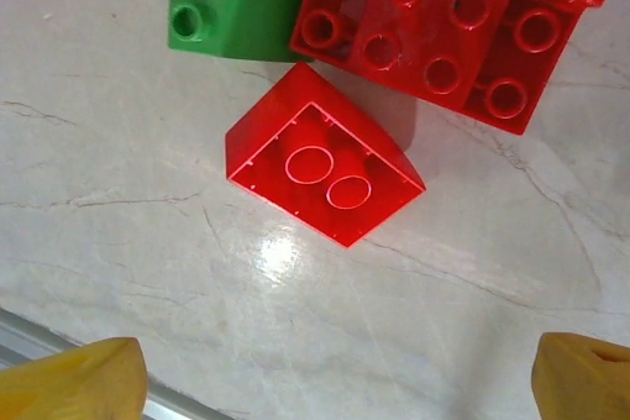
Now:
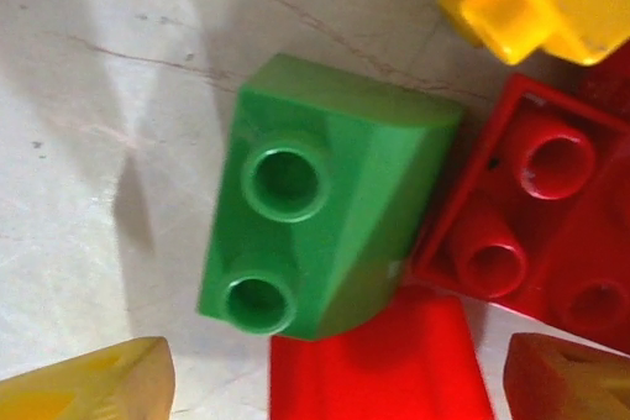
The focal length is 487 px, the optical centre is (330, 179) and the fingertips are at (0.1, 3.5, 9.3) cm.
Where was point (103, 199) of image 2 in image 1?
[147, 45]
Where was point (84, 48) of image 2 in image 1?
out of view
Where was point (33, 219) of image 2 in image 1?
[113, 62]
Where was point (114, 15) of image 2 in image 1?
out of view
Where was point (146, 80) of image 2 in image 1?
out of view
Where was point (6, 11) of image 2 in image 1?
out of view
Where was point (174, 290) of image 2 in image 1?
[185, 102]
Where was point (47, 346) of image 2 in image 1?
[120, 150]
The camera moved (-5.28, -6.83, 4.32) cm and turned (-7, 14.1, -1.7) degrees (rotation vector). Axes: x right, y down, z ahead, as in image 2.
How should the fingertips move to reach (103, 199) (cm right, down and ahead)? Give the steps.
Match in image 1: (147, 45)
Lens distortion: small
Corrected for the turn = (147, 45) rotated by (7, -14.1, 1.7) degrees = (-15, -55)
Parallax in y = -55 − 199 = -254 px
Pixels from centre = -55 − 179 = -234 px
Depth = (focal length × move down − pixels from centre × move ahead) ÷ parallax = (487 × (-6.83) − (-234) × 4.32) ÷ (-254) = (-3326.21 − (-1010.88)) ÷ (-254) = -2315.33 ÷ (-254) = 9.1 cm
Right of the camera = (x − centre x) × depth ÷ focal length = (103 − 330) × 9.1 ÷ 487 = -4.2 cm
Down from the camera = (y − centre y) × depth ÷ focal length = (199 − 179) × 9.1 ÷ 487 = 0.4 cm
From the fingertips = (right, down, depth) − fingertips = (-4.2, 0.4, 9.1) − (0.1, 3.5, 9.3) = (-4.3, -3.1, -0.2) cm
Between the fingers? no
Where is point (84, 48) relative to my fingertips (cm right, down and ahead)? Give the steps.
Match in image 1: out of view, so can't triangulate
Depth by eye ≈ 8.0 cm
Right of the camera = (x − centre x) × depth ÷ focal length = (84 − 330) × 8.0 ÷ 487 = -4.0 cm
Down from the camera = (y − centre y) × depth ÷ focal length = (48 − 179) × 8.0 ÷ 487 = -2.2 cm
From the fingertips = (right, down, depth) − fingertips = (-4.0, -2.2, 8.0) − (0.1, 3.5, 9.3) = (-4.1, -5.7, -1.3) cm
Between the fingers? no
